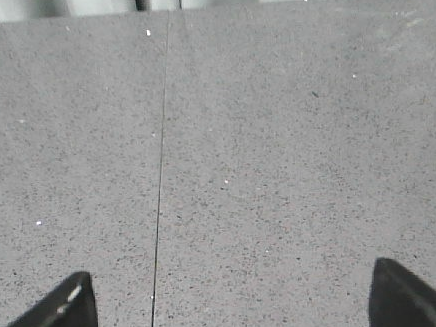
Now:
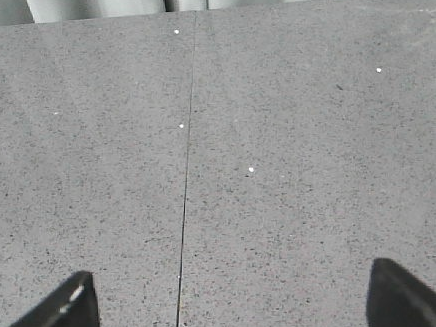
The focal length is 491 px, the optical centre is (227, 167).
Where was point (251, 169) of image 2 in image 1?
[226, 181]
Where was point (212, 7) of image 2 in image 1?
[185, 7]
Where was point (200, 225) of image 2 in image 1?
[174, 241]
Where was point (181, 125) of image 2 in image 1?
[154, 134]
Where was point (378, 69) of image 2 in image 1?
[354, 75]
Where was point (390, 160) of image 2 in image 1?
[366, 171]
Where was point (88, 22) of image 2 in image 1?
[55, 21]
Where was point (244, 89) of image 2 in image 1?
[219, 95]
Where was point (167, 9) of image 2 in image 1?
[138, 8]
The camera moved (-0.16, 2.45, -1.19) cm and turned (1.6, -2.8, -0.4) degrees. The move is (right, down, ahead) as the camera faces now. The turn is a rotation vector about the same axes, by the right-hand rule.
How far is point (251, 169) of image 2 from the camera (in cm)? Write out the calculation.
Same point in image 1: (226, 181)
Lens distortion: small
Without the rotation = (226, 181) rotated by (-1.6, 2.8, 0.4) degrees = (250, 195)
Parallax in y = 195 − 169 = 26 px
Pixels from centre = 195 − 167 = 28 px
Depth = (focal length × move down − pixels from centre × move ahead) / parallax = (491 × 2.45 − 28 × (-1.19)) / 26 = (1202.95 − (-33.32)) / 26 = 1236.27 / 26 = 47.5 cm
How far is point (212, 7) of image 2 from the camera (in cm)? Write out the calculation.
Same point in image 1: (185, 7)
Lens distortion: small
Without the rotation = (185, 7) rotated by (-1.6, 2.8, 0.4) degrees = (210, 22)
Parallax in y = 22 − 7 = 15 px
Pixels from centre = 22 − 167 = -145 px
Depth = (focal length × move down − pixels from centre × move ahead) / parallax = (491 × 2.45 − (-145) × (-1.19)) / 15 = (1202.95 − 172.55) / 15 = 1030.4 / 15 = 68.7 cm
